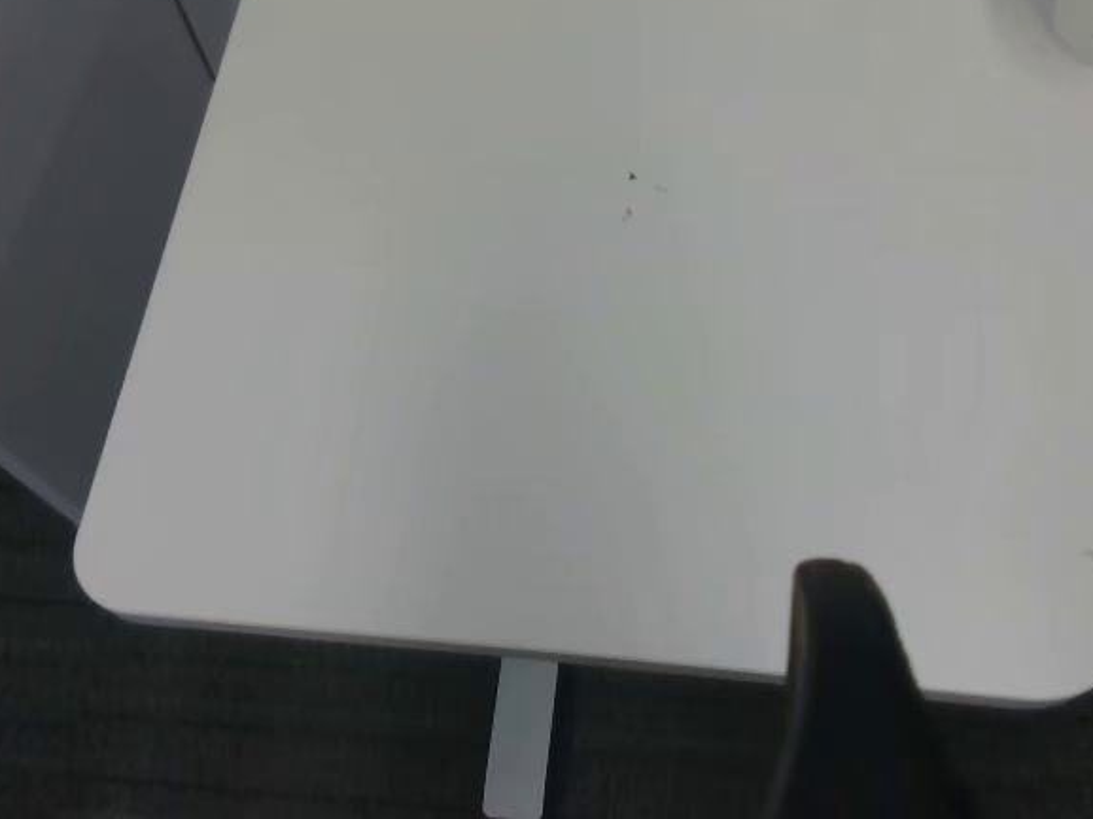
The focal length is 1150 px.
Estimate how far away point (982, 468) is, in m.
0.508
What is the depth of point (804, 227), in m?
0.565
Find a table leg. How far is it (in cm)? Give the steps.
Position in the image: (513, 791)
Opposite edges: (492, 736), (548, 743)
Size in pixels = √((548 − 492)² + (743 − 736)²) = 56 px
Real size ≈ 6.6 cm
Distance = focal length × real size / size in pixels = 1150 × 6.6 / 56 = 135.5 cm
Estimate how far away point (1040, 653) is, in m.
0.472
